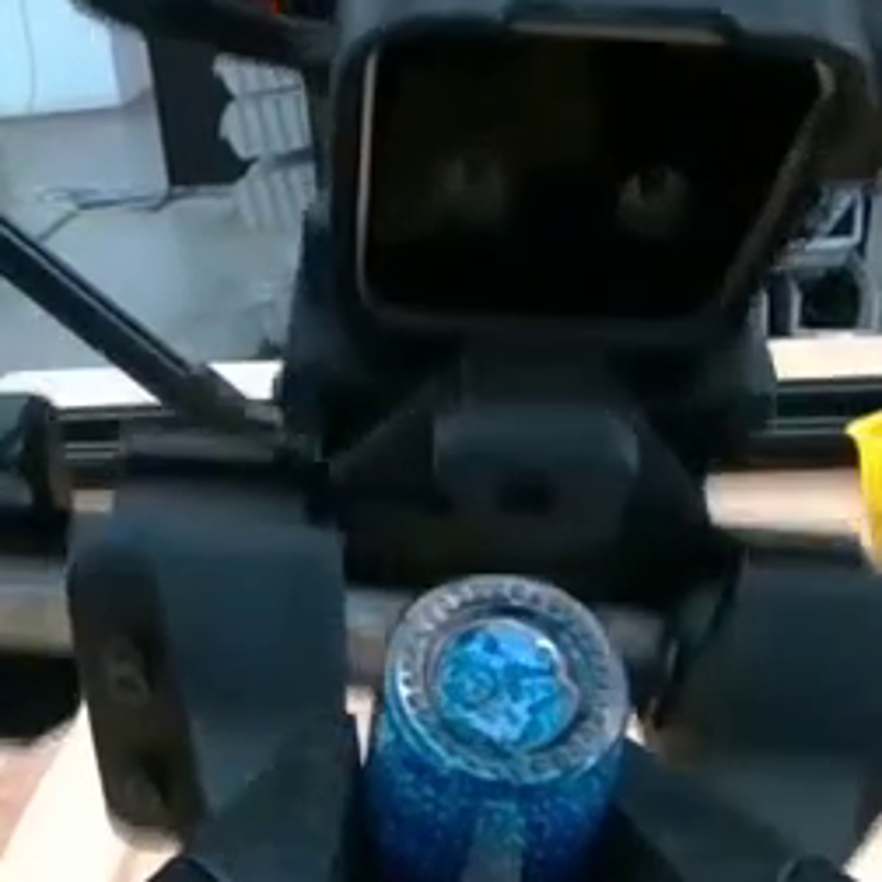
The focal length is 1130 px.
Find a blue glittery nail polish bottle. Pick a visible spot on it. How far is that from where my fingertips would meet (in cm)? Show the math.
Where the fingertips would meet: at (444, 755), depth ≈ 10.9 cm
Blue glittery nail polish bottle: at (505, 701), depth ≈ 7.8 cm
Ahead = object depth − fingertip depth = 7.8 − 10.9 = -3.1 cm
Right of the fingertips ≈ 0.1 cm
Down from the fingertips ≈ -0.9 cm
Distance = √(ahead² + right² + down²) = √((-3.1)² + 0.1² + (-0.9)²) = 3.2 cm
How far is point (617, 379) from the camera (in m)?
0.141
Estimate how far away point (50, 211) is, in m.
4.183
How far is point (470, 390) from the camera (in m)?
0.139
